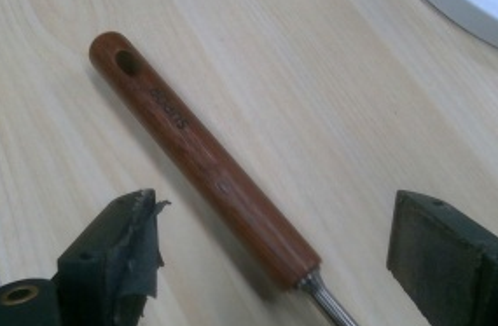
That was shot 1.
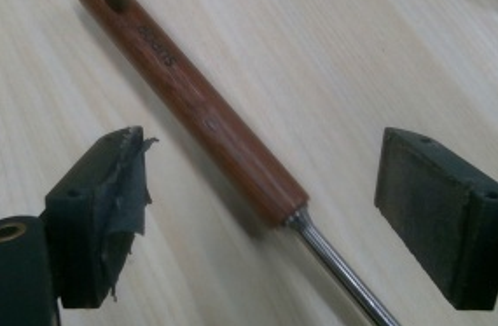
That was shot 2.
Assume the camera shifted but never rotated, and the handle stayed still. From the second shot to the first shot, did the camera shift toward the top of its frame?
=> yes
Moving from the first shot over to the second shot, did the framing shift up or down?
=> down
